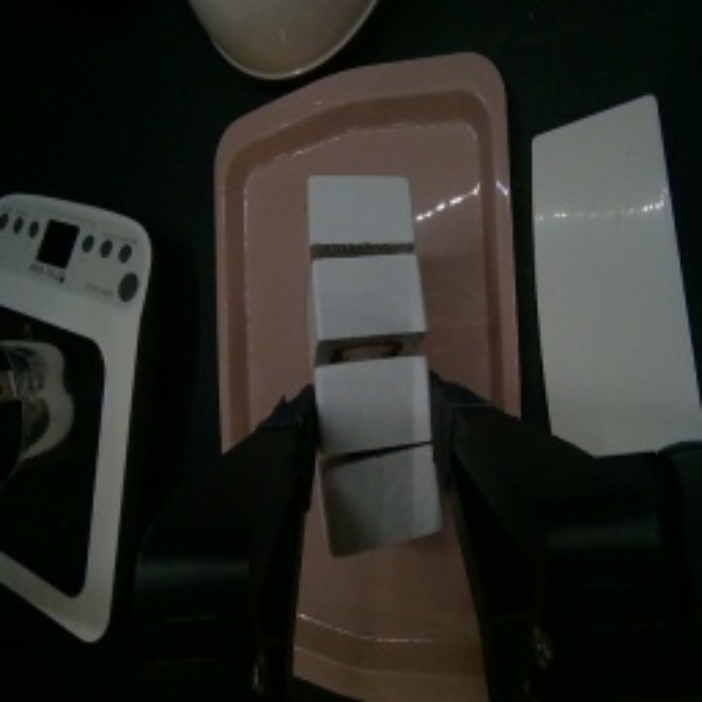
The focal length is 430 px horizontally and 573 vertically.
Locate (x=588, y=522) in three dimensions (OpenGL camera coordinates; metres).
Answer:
(0.040, -0.022, -0.072)

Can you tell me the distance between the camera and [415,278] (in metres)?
0.135

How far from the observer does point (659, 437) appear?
0.169m

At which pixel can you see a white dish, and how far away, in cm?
(278,26), 21.0 cm

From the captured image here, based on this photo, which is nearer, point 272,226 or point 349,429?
point 349,429

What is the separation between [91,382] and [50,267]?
66 mm

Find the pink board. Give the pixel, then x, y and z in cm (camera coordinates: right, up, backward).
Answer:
[261, 250], at (-5.0, 4.3, -24.2)

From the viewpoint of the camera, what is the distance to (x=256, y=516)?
0.078 meters

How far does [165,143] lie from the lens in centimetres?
27.4

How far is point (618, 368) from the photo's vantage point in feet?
0.572

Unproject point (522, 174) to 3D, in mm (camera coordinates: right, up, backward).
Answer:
(76, 59, -190)

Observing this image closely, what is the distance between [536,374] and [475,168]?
74 mm

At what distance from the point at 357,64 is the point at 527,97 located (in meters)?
0.086

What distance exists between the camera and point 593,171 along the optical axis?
0.177m

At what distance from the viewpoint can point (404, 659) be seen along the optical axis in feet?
0.681

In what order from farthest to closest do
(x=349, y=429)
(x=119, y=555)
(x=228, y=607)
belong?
(x=119, y=555) > (x=349, y=429) > (x=228, y=607)

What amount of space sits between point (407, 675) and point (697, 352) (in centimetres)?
16.3

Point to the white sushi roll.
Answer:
[357,261]

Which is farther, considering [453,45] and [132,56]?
[132,56]

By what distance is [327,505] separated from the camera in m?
0.127
